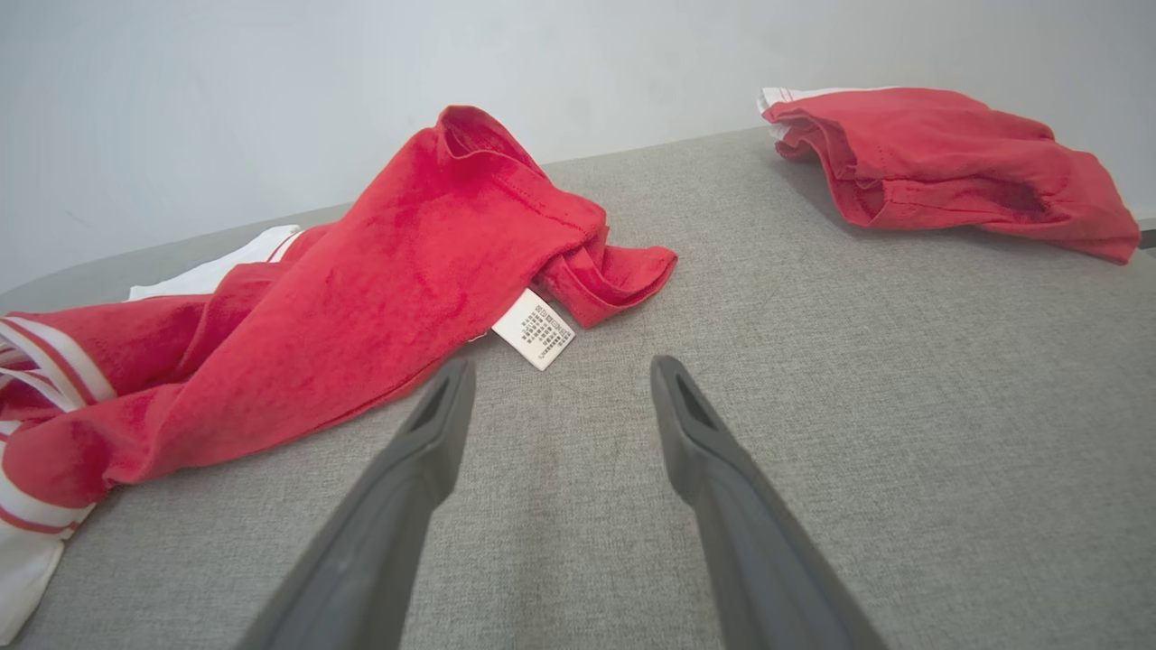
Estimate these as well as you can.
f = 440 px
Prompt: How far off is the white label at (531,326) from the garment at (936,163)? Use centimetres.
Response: Around 21.7 centimetres.

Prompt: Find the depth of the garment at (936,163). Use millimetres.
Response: Around 213 millimetres.

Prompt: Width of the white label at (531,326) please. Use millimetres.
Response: Around 32 millimetres.

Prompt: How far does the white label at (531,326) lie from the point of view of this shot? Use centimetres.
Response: Around 20.8 centimetres.

